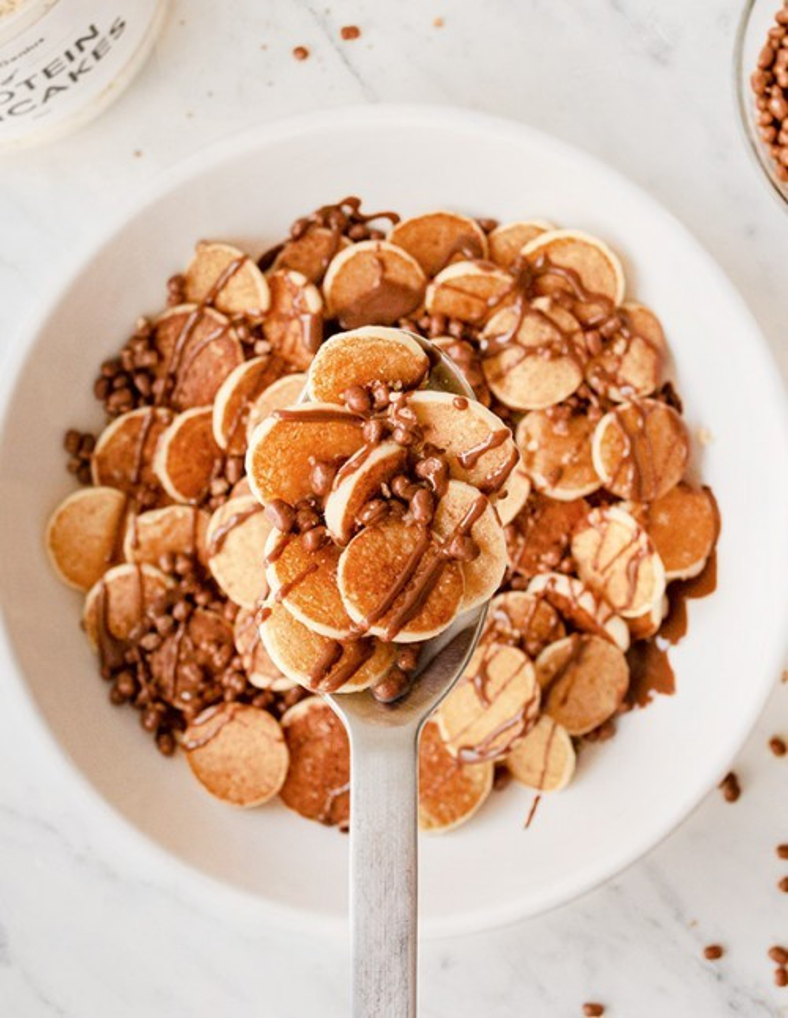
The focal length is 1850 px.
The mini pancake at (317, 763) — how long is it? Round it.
3cm

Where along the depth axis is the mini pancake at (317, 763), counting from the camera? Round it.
47cm

